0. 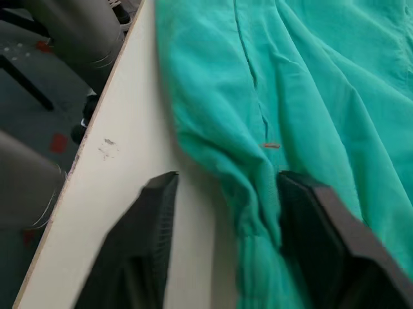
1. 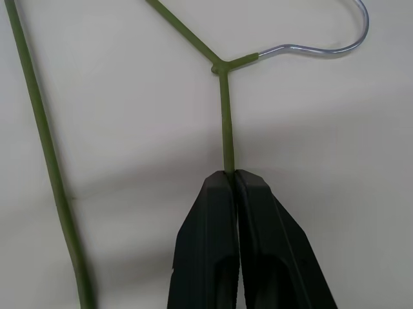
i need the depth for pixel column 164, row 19 0.113 meters
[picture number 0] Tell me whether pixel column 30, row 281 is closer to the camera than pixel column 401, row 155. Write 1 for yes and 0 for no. 1
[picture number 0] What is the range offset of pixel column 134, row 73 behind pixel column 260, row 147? 0.028 meters
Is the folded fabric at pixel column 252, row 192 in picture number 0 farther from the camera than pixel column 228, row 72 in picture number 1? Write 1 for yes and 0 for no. 0
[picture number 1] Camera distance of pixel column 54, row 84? 0.108 meters
